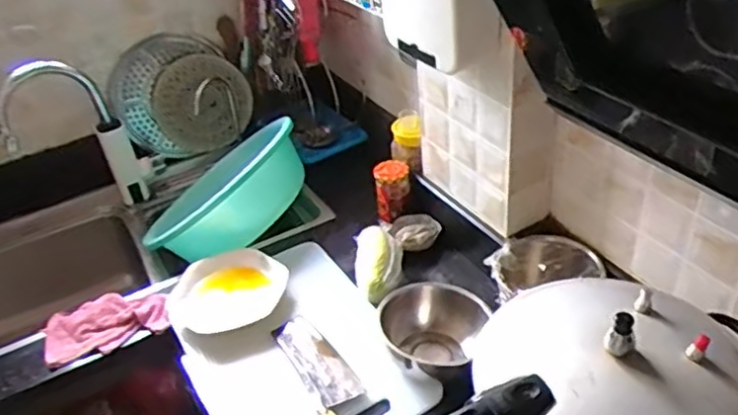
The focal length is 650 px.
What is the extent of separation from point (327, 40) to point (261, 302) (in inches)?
22.00

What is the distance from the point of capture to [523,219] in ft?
3.448

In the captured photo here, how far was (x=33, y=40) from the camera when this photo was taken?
4.317 ft

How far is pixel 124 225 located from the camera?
1428 mm

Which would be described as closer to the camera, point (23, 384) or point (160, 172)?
point (23, 384)

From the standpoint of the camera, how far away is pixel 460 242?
1.183 metres

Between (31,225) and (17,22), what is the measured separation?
0.409m

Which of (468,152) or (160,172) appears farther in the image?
(160,172)

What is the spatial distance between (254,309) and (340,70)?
57.3 cm

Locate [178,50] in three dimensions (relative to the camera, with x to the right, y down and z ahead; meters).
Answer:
(-0.408, -0.334, 1.388)

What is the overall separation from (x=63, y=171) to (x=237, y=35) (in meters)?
0.471

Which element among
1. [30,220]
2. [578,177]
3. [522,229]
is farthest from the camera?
[30,220]

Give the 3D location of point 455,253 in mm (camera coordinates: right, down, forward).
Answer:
(157, 84, 1183)

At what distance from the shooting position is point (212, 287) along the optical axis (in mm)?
1125

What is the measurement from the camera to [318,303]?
1.108 metres

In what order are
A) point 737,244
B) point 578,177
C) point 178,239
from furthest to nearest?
point 178,239, point 578,177, point 737,244

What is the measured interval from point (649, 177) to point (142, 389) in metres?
0.979

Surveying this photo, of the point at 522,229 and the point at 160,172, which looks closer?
the point at 522,229

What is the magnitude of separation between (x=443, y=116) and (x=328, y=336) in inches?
16.35

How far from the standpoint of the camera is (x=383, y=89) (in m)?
1.418

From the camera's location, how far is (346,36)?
4.350 ft

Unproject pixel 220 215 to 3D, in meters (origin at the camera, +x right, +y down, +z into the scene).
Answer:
(-0.267, 0.015, 1.167)

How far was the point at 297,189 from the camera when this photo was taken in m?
1.258
